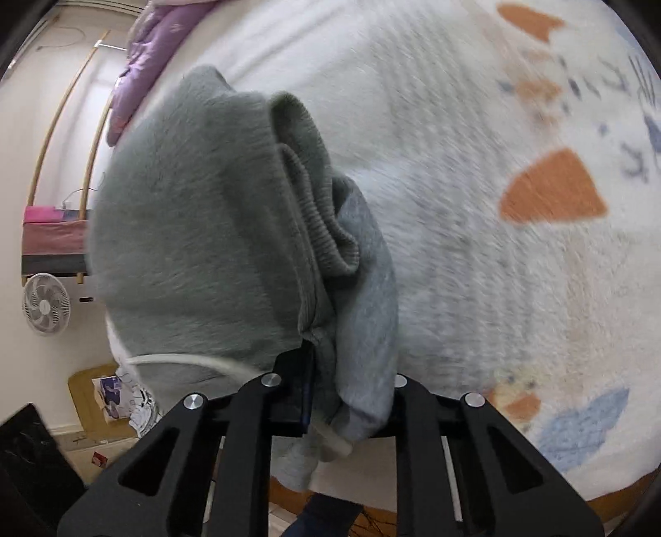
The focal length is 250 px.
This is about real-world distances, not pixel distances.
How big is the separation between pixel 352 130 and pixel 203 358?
160mm

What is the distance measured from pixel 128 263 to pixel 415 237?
14.9 centimetres

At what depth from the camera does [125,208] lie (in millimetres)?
86

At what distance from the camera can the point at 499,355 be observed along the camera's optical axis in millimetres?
107

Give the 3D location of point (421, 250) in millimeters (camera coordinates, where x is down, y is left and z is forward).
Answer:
(-10, -51, 132)

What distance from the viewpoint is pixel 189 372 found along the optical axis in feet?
0.355

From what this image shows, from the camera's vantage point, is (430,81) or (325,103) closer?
(430,81)

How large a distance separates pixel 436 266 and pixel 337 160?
0.302 ft

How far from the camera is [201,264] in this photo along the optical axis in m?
0.093

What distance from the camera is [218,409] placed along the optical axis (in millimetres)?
68

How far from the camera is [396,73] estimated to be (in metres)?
0.129

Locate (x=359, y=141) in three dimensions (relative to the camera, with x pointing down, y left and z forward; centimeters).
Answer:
(-8.3, -2.0, 14.8)

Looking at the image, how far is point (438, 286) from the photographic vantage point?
127 mm

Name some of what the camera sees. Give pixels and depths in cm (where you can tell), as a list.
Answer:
- bed cover (474, 215): 11.4 cm
- cardboard box (103, 396)
- white fan (46, 303)

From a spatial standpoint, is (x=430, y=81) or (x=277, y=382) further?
(x=430, y=81)

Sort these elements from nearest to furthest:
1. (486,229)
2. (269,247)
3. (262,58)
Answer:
(269,247) → (486,229) → (262,58)

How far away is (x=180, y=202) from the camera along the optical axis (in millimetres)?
85

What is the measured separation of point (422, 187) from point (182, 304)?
13.5 cm
